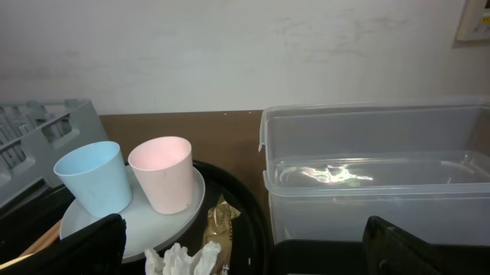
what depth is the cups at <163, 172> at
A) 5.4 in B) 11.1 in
B
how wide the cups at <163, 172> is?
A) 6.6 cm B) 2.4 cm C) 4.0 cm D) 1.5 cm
A
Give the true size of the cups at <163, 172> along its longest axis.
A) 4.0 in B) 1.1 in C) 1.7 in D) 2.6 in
A
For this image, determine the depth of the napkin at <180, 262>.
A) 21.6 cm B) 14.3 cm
A
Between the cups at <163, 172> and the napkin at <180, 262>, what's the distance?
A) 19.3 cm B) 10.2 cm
B
